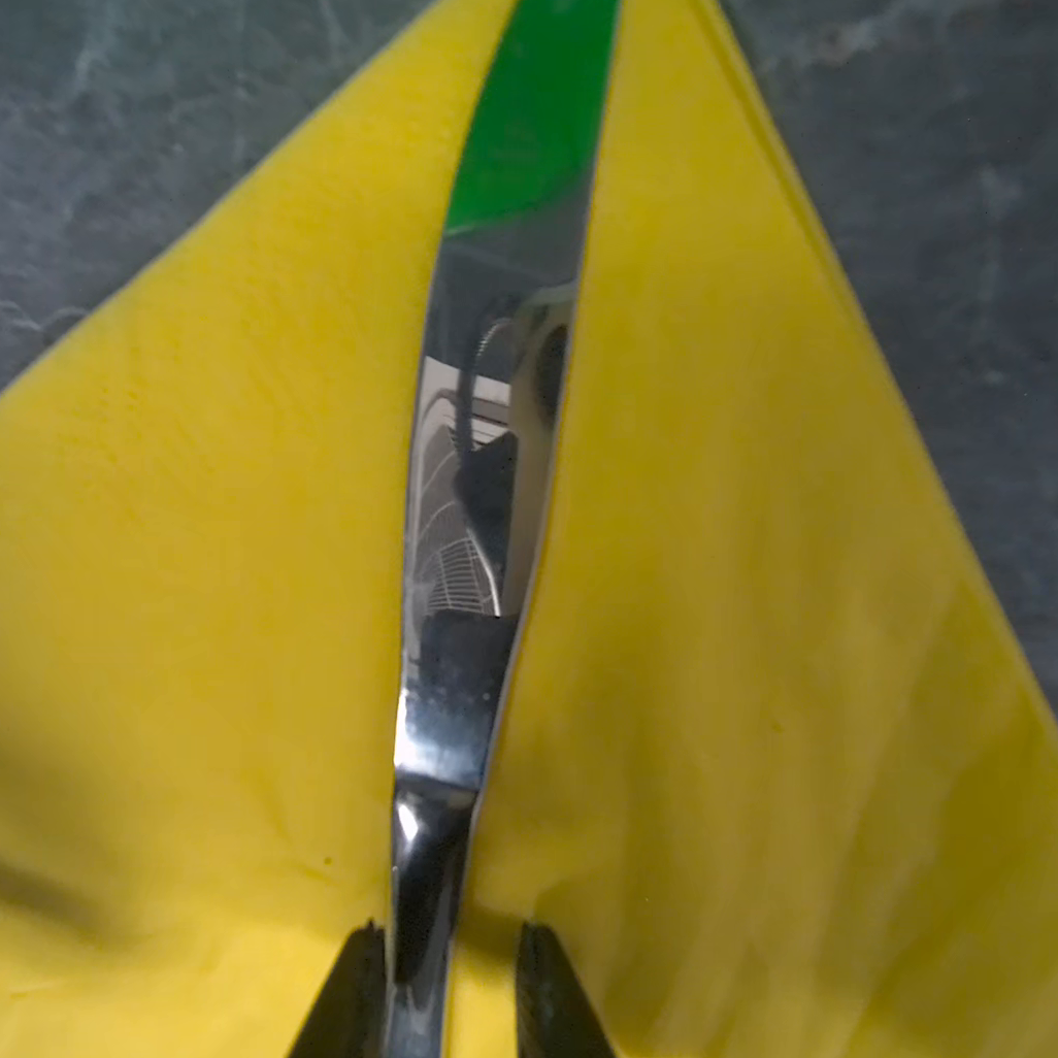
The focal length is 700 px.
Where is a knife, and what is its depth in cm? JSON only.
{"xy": [517, 215], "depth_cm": 7.4}
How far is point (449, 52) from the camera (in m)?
0.072
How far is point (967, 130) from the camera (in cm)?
6.7
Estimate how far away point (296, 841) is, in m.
0.100
